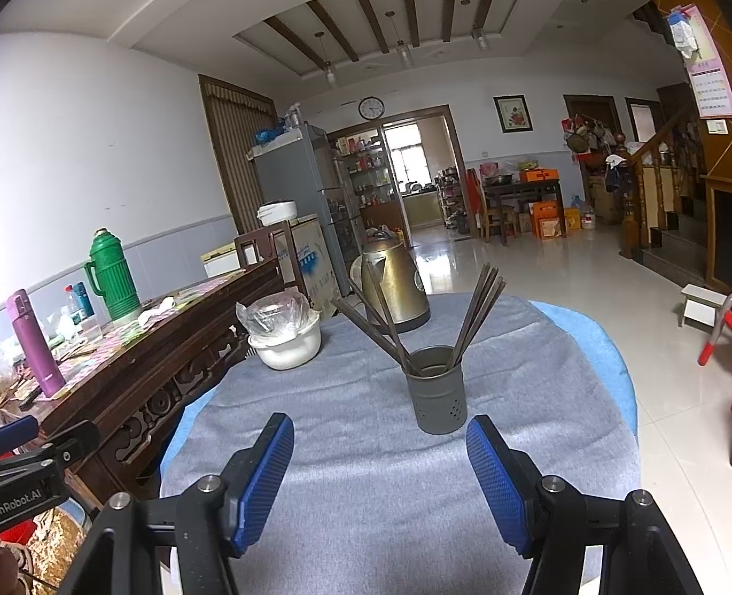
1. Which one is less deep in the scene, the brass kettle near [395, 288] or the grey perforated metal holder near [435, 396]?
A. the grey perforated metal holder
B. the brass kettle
A
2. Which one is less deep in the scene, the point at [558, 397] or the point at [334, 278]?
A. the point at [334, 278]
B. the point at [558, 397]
B
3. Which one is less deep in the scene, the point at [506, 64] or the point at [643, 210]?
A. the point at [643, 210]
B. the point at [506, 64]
A
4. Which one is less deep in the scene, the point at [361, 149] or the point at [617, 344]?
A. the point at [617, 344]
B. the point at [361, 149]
A
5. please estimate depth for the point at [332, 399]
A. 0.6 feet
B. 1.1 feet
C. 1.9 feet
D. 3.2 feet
C
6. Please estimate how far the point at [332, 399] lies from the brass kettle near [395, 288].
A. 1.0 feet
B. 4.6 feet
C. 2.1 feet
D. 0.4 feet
A
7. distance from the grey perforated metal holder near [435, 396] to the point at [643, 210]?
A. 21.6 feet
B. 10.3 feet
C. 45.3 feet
B
